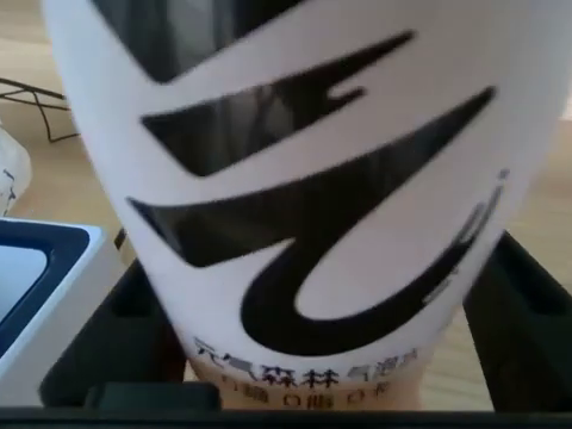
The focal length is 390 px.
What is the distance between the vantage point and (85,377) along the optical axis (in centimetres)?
6.9

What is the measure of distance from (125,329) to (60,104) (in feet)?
1.687

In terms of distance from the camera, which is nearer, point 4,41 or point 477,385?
point 477,385

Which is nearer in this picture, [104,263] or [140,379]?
[140,379]

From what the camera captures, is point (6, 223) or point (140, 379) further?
point (6, 223)

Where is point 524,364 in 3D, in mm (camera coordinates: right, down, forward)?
(46, 29, 73)

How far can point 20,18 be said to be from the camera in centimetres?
46.3

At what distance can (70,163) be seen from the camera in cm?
39.1

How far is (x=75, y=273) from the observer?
0.486 ft

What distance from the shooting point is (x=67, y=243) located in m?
0.158

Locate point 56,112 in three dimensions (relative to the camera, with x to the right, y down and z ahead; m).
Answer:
(-0.280, -0.125, 0.491)

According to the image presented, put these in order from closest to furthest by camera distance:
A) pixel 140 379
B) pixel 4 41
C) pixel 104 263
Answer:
pixel 140 379, pixel 104 263, pixel 4 41

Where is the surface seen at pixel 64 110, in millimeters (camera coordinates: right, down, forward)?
(-271, -128, 494)

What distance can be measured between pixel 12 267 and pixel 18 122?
0.420 meters

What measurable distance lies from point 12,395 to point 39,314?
0.025m

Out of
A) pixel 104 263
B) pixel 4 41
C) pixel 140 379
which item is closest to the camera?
pixel 140 379

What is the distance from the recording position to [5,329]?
0.429 ft

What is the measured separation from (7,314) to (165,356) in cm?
9.2

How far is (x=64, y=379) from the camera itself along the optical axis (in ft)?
0.225

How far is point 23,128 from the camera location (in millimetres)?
473

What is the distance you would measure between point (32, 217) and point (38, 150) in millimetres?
146

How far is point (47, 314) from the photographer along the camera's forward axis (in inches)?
5.36

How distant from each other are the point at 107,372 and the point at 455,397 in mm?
148
